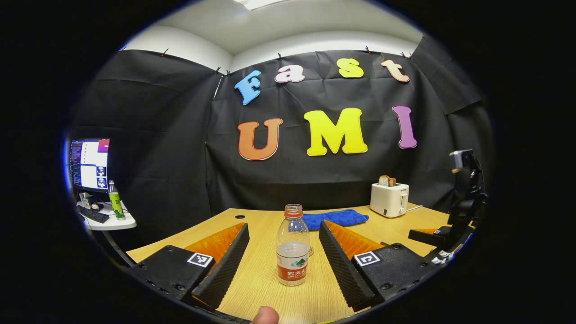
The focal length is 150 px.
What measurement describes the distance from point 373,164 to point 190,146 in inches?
43.77

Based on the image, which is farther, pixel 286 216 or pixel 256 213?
pixel 256 213

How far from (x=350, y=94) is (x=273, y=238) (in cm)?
99.4

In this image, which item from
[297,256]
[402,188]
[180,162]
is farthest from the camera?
[180,162]

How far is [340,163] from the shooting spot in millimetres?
738

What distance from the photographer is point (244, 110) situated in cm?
93.0

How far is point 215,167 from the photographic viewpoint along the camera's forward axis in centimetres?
88.1

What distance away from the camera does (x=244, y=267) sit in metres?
0.254

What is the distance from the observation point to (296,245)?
17.7 centimetres

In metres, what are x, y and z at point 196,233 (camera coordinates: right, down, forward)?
(-0.338, 0.285, 0.398)

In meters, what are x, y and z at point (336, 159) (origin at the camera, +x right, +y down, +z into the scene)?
(0.266, -0.041, 0.745)

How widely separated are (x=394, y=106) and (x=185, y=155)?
1.363 meters

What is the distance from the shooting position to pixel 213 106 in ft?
3.152

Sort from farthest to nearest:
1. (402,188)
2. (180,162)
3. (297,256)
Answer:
(180,162)
(402,188)
(297,256)

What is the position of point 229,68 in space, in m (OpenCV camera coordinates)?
(-0.639, -1.216, 1.143)

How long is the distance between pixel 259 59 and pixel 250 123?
0.956m

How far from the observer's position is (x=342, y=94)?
2.568 feet

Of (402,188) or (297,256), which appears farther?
(402,188)

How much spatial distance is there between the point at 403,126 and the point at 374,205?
1.840 ft

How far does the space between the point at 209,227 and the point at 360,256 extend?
592mm

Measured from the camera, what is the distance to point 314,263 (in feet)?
0.907

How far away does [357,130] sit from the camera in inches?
28.66

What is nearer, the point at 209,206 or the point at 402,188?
the point at 402,188
